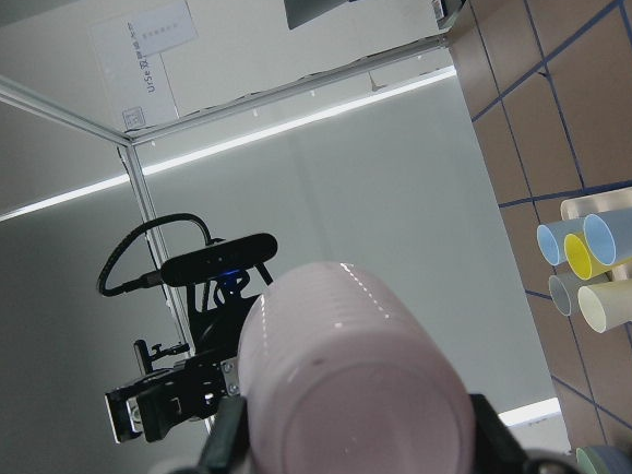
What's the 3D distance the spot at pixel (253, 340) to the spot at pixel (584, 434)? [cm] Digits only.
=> 135.9
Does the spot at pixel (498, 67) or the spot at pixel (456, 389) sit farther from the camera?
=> spot at pixel (498, 67)
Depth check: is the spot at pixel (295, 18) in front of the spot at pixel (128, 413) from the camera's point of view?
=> No.
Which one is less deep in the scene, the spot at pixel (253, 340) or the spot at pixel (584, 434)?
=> spot at pixel (253, 340)
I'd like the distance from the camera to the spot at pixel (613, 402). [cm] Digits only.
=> 103.3
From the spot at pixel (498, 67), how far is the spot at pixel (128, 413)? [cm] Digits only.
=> 104.4
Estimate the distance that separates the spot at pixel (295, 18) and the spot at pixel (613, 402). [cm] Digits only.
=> 111.5
